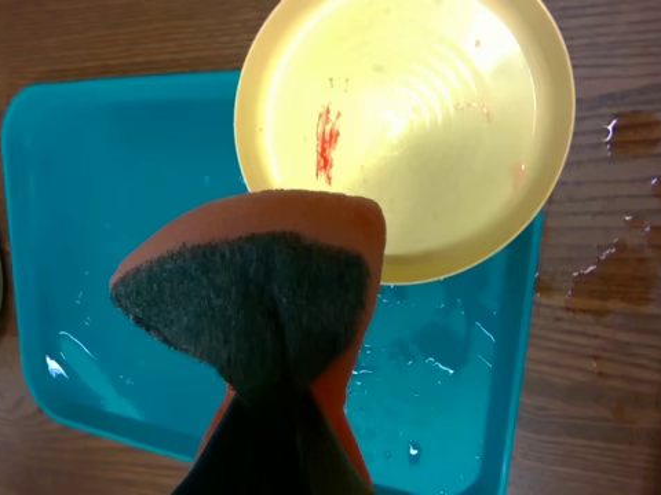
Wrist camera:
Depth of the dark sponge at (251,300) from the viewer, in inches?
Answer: Looks like 3.3 in.
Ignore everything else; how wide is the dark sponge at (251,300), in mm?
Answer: I'd say 35 mm.
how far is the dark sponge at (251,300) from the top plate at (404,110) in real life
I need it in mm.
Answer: 219 mm or so.
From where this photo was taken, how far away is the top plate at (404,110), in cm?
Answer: Around 26.5 cm.
